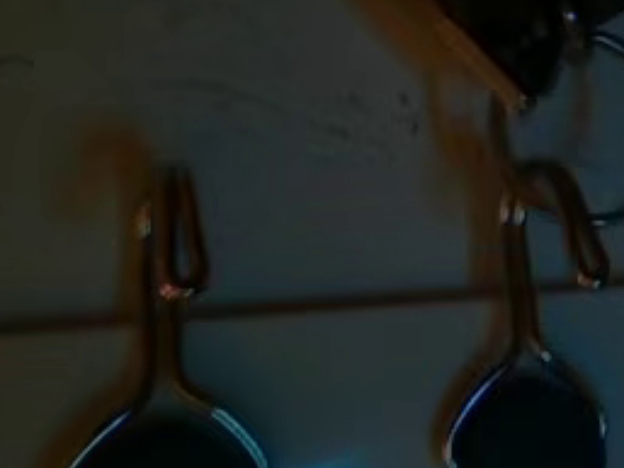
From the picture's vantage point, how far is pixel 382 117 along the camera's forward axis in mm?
116

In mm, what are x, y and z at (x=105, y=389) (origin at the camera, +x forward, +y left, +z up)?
(109, 21, -16)

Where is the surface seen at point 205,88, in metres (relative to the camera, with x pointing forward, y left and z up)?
(0.111, 0.012, 0.016)

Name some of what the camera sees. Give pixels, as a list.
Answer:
- key ring (620,117)

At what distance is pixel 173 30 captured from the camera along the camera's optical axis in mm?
110

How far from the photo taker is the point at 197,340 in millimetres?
112

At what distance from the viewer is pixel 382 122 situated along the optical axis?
116 millimetres

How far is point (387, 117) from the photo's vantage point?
117 mm

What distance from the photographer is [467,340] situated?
120 millimetres

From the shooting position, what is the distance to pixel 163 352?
0.110 meters

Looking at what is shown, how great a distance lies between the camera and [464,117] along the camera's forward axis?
11.9 centimetres
